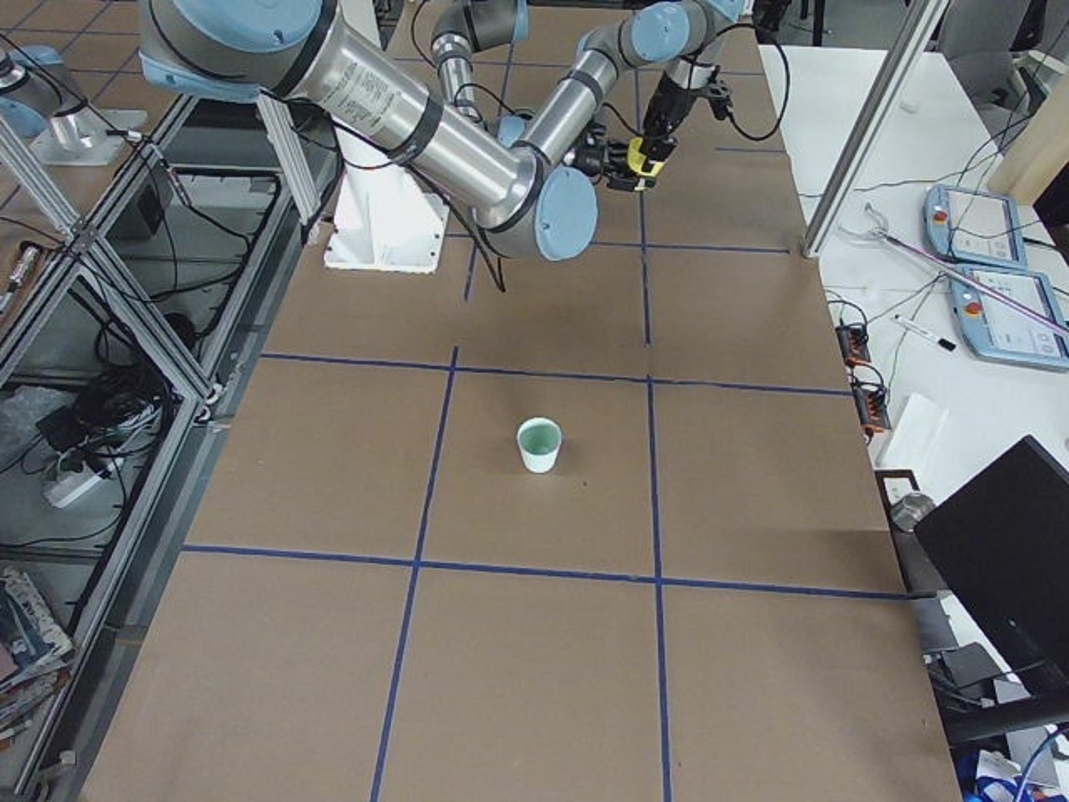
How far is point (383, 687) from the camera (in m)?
0.915
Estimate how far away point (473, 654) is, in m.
0.940
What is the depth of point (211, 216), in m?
2.540
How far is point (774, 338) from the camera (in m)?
1.303
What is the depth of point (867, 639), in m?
0.953
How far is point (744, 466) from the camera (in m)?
1.125
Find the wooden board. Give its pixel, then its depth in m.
(1038, 154), 1.599 m
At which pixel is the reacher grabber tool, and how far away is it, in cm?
(957, 273), 151.8 cm
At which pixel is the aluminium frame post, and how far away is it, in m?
(904, 60), 1.056 m
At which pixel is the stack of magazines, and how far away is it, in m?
(34, 649), 1.518 m
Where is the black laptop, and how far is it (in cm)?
(999, 543), 82.8 cm
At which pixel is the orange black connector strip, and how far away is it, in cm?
(871, 401), 128.1 cm
